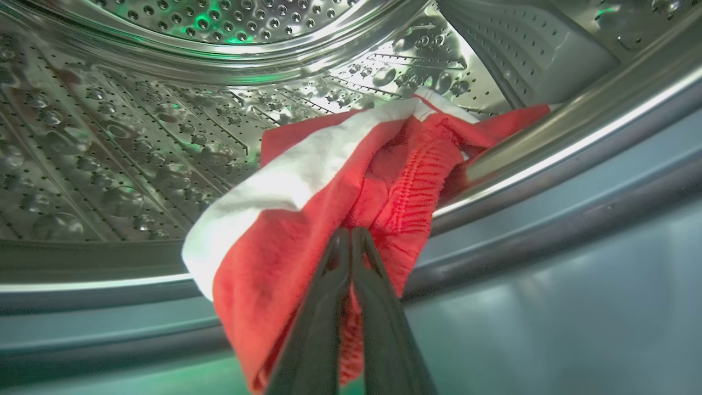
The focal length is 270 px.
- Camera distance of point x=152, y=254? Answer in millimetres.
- about 116 millimetres
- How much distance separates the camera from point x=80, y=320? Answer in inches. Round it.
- about 4 inches
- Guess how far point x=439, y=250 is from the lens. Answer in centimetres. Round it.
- about 11 centimetres
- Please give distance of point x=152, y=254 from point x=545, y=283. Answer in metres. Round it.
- about 0.16 metres
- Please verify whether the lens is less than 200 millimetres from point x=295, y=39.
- no
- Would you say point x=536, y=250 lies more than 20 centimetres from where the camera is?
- no
